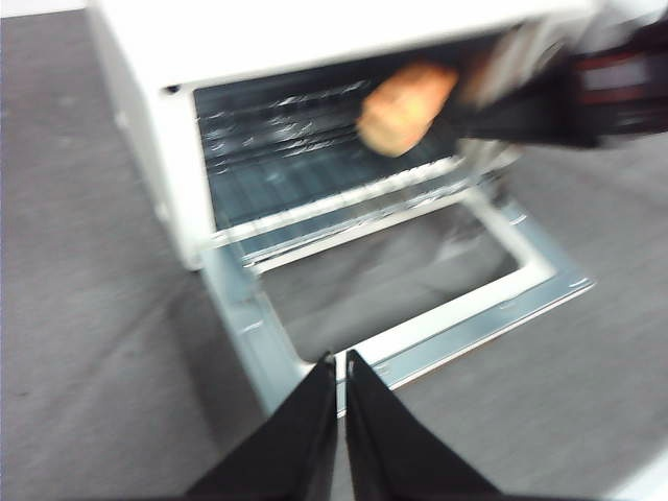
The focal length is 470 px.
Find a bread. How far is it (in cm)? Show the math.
Location: (400, 110)
Endpoints: (373, 149), (430, 63)
Size in pixels = √((430 − 373)² + (149 − 63)²) = 103 px
Real size ≈ 8.7 cm
Distance = focal length × real size ÷ size in pixels = 470 × 8.7 ÷ 103 = 39.7 cm
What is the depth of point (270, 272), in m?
0.42
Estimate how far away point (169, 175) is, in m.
0.30
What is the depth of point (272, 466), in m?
0.07
